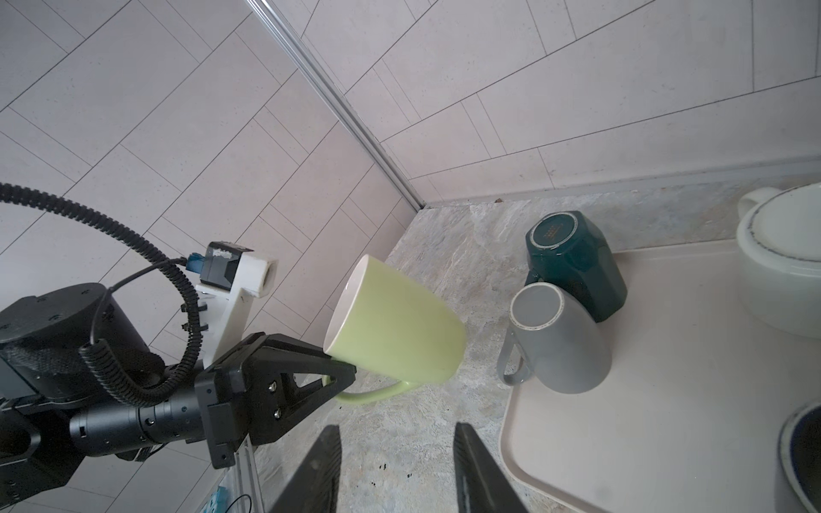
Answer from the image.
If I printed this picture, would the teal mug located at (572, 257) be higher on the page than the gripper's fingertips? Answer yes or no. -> yes
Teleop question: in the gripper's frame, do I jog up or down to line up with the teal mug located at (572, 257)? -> down
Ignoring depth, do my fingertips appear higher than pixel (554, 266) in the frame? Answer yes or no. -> no
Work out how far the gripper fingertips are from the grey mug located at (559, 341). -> 23.3 centimeters
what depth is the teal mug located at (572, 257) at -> 29.3 centimeters
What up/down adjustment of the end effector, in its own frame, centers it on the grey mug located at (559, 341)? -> 8.8 centimeters down
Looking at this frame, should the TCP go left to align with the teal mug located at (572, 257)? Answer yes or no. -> no
